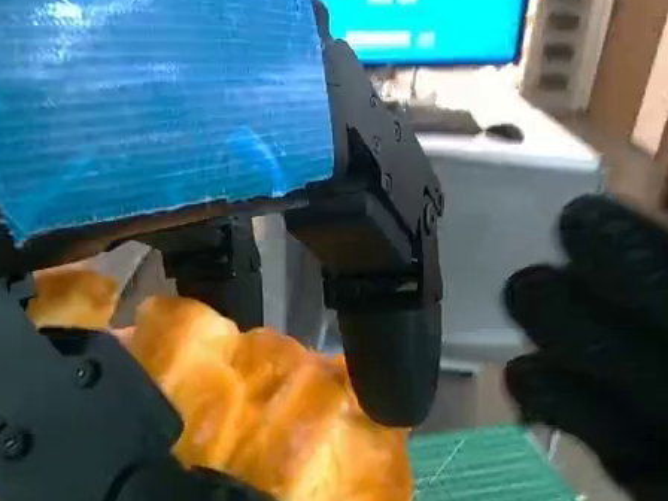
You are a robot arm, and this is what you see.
Verify: the surface at (x=404, y=45) has smaller depth from the camera than the surface at (x=559, y=29). Return a boolean.
Answer: True
how far apart the surface at (x=431, y=46) and the surface at (x=559, y=29)
Answer: Roughly 3571mm.
How far apart are the surface at (x=404, y=45) and the surface at (x=437, y=452) in real space, point to point?
Answer: Roughly 846mm.
Compare the depth of the surface at (x=437, y=452) and the surface at (x=471, y=282); which is closer to the camera?
Answer: The surface at (x=437, y=452) is nearer the lens.
